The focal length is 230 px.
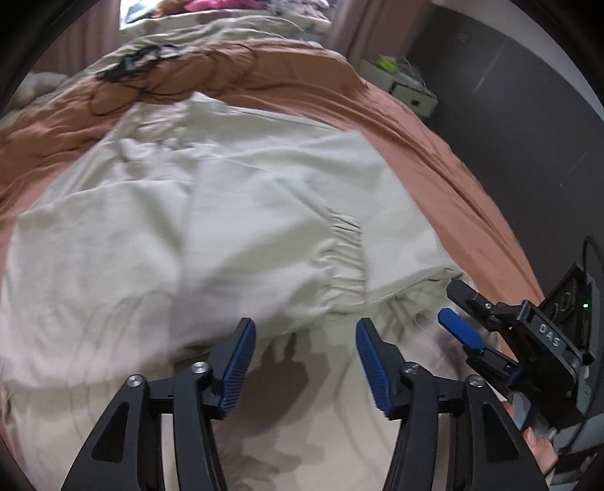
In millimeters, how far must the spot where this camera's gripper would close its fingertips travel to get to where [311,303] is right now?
66

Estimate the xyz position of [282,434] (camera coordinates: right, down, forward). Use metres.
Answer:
(-0.017, 0.140, 0.150)

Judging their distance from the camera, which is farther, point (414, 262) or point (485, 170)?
point (485, 170)

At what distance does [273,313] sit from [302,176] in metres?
0.19

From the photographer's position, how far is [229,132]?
30.7cm

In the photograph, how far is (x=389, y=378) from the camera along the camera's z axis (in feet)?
0.23

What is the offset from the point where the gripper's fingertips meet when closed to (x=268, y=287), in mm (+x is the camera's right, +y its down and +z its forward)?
(-28, -14, 55)

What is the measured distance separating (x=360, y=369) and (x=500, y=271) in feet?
1.11

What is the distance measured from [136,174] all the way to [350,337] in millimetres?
332

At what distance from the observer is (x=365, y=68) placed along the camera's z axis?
1.00m

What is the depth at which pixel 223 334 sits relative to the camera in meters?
0.16

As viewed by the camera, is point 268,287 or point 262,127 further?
point 262,127

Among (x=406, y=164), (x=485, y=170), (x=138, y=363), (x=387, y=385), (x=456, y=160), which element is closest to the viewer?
(x=387, y=385)

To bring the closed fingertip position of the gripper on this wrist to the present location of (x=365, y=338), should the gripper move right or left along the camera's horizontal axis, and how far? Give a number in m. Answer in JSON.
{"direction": "right", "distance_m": 0.028}

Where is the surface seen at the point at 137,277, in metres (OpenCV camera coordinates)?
(-0.159, 0.015, 0.180)

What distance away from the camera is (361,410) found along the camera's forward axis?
0.559ft

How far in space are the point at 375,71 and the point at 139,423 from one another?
1543 millimetres

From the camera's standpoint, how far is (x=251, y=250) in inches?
7.51

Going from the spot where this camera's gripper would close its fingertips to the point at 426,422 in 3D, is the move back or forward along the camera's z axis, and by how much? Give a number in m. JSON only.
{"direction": "back", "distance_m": 0.084}

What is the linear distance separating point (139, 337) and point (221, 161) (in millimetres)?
213

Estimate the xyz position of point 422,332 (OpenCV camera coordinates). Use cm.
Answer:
(12.4, 7.4, 21.4)

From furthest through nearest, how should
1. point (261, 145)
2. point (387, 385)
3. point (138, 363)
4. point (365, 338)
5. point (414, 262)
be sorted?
point (261, 145) → point (414, 262) → point (138, 363) → point (365, 338) → point (387, 385)

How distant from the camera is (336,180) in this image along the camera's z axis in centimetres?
30.0

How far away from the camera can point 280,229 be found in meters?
0.21

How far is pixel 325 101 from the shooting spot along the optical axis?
0.42m

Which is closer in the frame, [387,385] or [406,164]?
[387,385]

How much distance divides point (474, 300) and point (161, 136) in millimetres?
448
